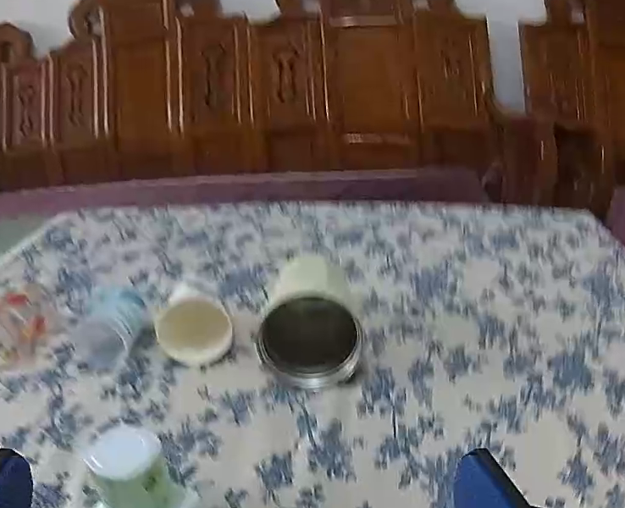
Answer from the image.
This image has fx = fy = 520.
For this image, determine the depth of point (126, 478).
Answer: Maybe 0.28 metres.
Point (335, 43) or point (398, 207): which one is nearer the camera?
Answer: Pretty sure it's point (398, 207).
How far back from the lens is point (161, 323)?
Answer: About 0.47 metres.
How far is it from point (161, 323) over to point (596, 125)?
Answer: I'd say 1.41 metres.
